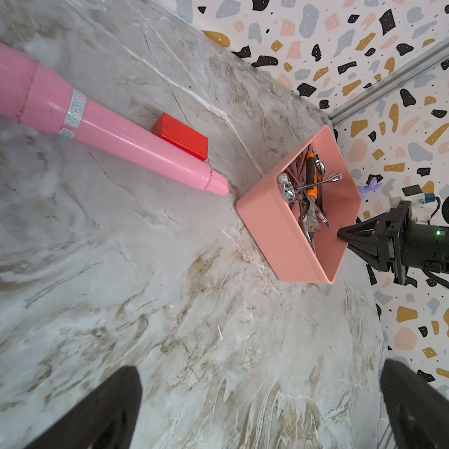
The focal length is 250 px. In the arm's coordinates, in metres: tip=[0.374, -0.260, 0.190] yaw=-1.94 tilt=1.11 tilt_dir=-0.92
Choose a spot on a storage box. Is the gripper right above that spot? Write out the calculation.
Storage box: pixel (269, 219)
Going straight down, the gripper lands at: (107, 361)
Error right in the image ≈ 0.141 m
Error up in the image ≈ 0.151 m
Image right, in the arm's axes = (cos(yaw), sin(yaw)) = (cos(-1.94), sin(-1.94)) = (-0.361, -0.933)
Image up, in the arm's axes = (-sin(yaw), cos(yaw)) = (0.933, -0.361)
Move = error right × image right + error up × image up = 0.141 × (-0.361, -0.933) + 0.151 × (0.933, -0.361) = (0.090, -0.186) m
New position = tip + move = (0.374, -0.260) + (0.090, -0.186) = (0.464, -0.446) m
Distance to move = √(0.090² + (-0.186)²) = 0.207 m
Lined up (within 0.02 m)? 0.207 ≥ 0.02, so no
